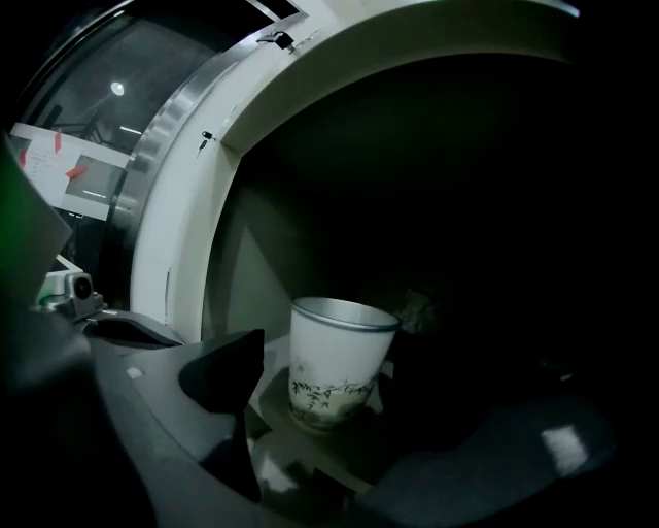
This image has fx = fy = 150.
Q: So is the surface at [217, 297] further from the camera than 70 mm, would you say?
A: yep
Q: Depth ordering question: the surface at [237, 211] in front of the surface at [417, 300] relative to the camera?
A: yep
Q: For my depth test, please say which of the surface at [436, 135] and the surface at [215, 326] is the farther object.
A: surface at [215, 326]
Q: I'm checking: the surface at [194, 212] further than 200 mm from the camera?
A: nope
